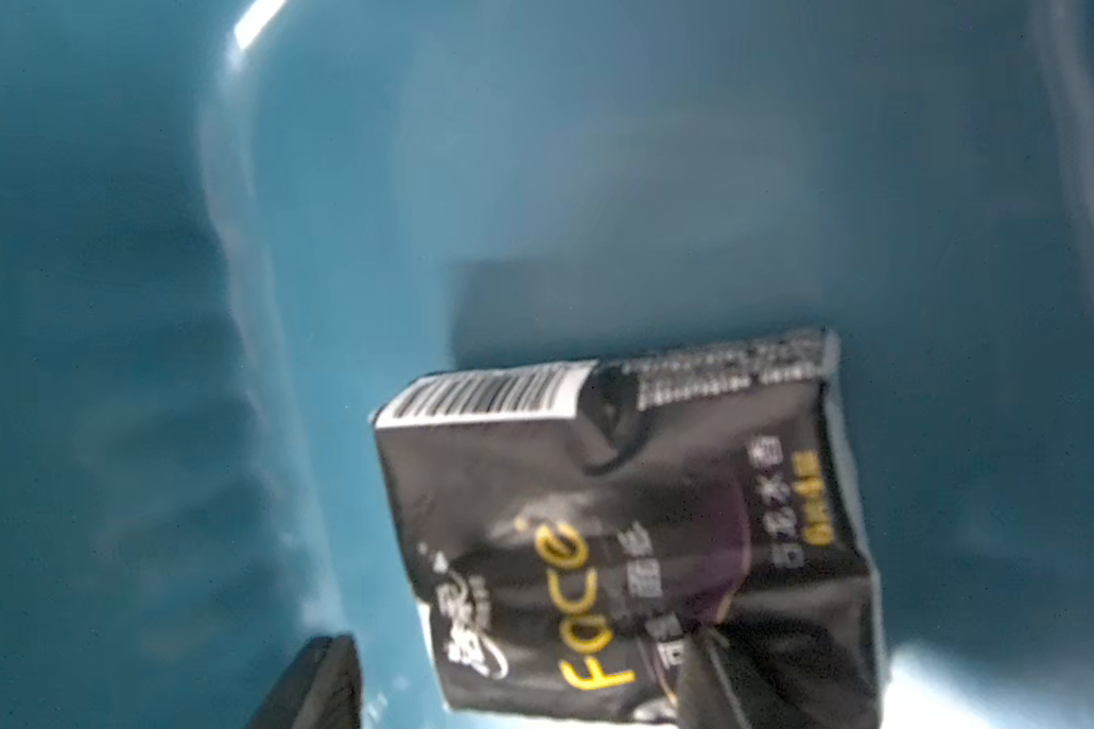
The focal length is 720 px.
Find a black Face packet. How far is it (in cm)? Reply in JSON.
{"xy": [631, 500], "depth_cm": 8.9}
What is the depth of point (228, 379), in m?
0.139
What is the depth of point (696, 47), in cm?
10.1
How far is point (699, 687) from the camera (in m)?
0.085
